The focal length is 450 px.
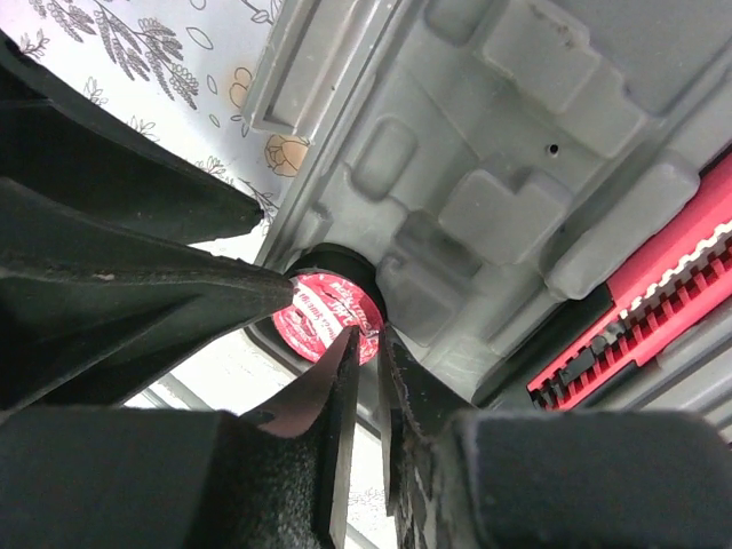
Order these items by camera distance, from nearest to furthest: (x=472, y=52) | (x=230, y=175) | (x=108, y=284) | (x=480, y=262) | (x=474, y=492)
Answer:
(x=474, y=492) → (x=108, y=284) → (x=472, y=52) → (x=480, y=262) → (x=230, y=175)

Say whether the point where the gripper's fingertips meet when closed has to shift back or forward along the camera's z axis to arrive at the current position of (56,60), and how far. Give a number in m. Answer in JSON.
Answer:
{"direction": "forward", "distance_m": 0.026}

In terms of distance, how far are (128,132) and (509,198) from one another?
0.346ft

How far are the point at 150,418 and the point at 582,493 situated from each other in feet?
0.103

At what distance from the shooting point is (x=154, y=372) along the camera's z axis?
128 millimetres

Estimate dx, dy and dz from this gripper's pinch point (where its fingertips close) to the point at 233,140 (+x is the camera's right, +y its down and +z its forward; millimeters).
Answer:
(-49, -69, 13)

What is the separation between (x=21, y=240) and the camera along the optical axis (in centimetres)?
7.4

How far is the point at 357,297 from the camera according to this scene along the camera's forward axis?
14.3cm

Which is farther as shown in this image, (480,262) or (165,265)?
(480,262)

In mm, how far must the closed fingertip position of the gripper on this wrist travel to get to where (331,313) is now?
14

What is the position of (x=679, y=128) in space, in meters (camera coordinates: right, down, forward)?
(0.074, -0.036, 0.106)

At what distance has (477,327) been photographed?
14.7cm

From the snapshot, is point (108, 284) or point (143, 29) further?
point (143, 29)

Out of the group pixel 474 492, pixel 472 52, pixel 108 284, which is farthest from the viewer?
pixel 472 52

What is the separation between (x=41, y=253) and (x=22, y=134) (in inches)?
1.72

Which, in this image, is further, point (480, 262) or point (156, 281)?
point (480, 262)

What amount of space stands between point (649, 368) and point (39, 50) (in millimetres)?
245

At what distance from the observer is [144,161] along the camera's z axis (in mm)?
122

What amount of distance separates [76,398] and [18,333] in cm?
2.6

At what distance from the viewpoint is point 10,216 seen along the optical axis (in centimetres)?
7.5

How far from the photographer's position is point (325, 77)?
113 mm

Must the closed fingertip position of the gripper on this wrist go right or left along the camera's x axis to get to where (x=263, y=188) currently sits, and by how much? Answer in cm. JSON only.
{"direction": "left", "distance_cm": 3.9}

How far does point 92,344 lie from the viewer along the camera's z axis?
0.352 feet

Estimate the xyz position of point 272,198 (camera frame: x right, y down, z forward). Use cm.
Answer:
(-3.6, -3.0, 16.6)

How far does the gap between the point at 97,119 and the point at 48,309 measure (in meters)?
0.051

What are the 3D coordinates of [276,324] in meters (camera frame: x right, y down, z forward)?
(-0.034, 0.016, 0.161)

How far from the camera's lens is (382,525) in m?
0.220
